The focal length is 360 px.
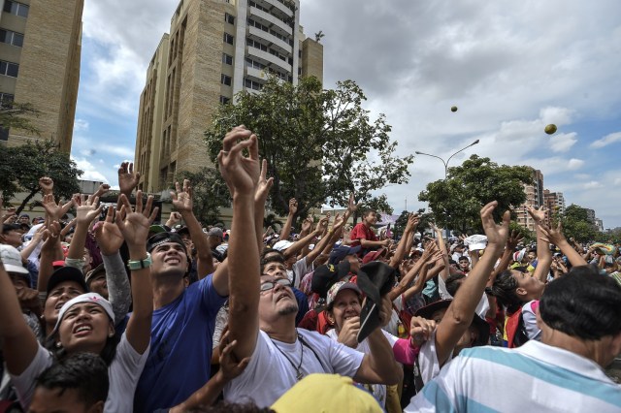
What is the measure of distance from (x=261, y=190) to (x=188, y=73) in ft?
121

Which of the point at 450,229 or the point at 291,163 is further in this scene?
the point at 450,229

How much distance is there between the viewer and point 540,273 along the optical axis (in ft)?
12.1

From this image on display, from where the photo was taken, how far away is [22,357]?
1636mm

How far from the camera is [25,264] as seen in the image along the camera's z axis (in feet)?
11.4

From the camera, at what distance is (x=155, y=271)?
2.39 m

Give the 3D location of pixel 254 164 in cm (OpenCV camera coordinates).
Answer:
(-31, -24, 202)

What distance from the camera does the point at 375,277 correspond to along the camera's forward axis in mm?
1704

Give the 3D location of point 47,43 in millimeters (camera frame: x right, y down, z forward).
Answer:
(-20677, -12832, 28188)

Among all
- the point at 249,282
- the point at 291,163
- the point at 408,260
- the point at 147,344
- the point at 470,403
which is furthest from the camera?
the point at 291,163

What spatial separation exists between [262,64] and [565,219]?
1907 inches

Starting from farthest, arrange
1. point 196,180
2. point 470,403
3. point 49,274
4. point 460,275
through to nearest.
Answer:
point 196,180
point 460,275
point 49,274
point 470,403

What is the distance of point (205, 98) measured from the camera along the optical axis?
110 ft

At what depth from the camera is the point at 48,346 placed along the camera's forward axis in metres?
1.92

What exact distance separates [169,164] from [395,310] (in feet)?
123

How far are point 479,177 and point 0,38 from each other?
125 ft

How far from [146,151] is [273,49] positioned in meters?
21.2

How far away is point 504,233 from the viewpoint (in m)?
2.15

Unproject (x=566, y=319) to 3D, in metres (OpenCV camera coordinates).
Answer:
(0.99, 0.44, 1.39)

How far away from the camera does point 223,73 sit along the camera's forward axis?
35.6 metres

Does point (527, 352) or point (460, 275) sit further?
point (460, 275)

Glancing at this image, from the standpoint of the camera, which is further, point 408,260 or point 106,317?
point 408,260

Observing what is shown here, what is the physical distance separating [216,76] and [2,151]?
20.6 meters
